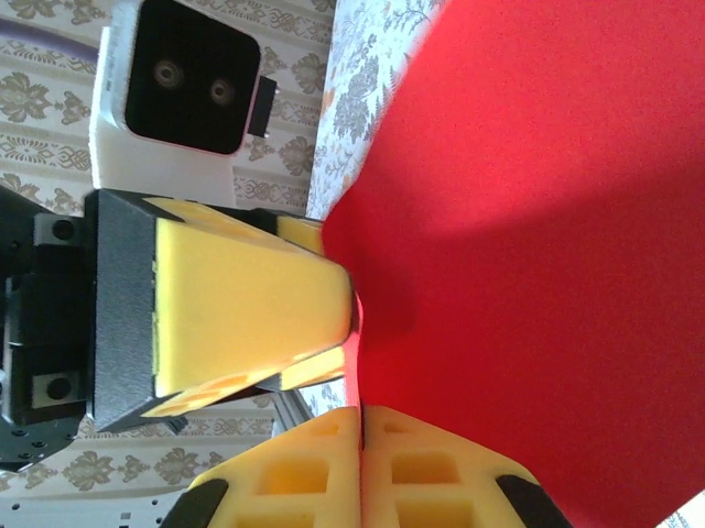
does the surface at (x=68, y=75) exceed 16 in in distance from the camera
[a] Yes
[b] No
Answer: [a]
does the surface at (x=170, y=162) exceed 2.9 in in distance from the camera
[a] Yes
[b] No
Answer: [a]
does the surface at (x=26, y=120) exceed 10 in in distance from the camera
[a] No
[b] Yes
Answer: [b]
